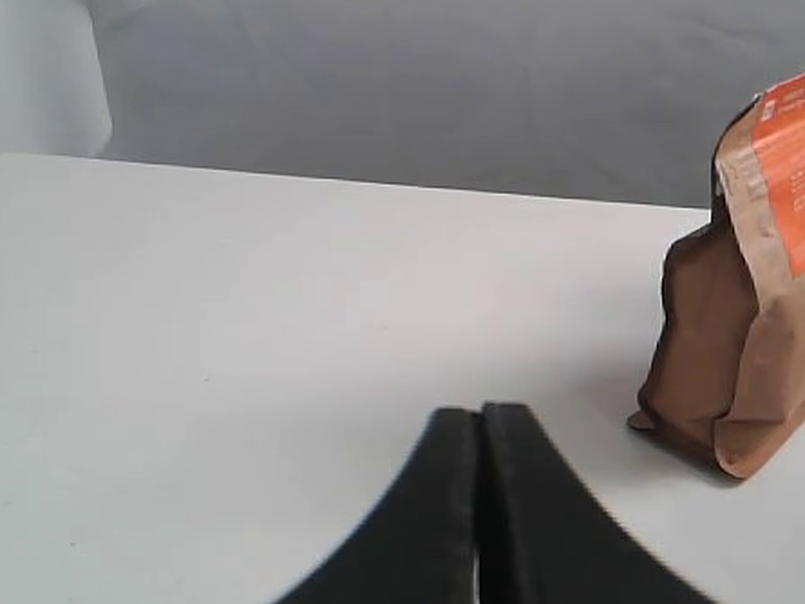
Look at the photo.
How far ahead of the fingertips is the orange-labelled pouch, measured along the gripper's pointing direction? 233 millimetres.
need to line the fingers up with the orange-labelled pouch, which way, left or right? Right.
